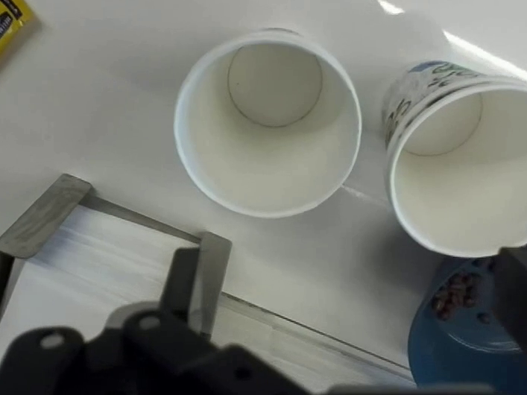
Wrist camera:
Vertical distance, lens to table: 36 centimetres
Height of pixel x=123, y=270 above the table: 7 centimetres
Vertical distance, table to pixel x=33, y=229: 8 centimetres
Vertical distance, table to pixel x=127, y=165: 0 centimetres
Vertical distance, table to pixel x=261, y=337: 2 centimetres
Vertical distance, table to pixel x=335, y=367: 2 centimetres
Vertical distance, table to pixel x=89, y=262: 7 centimetres
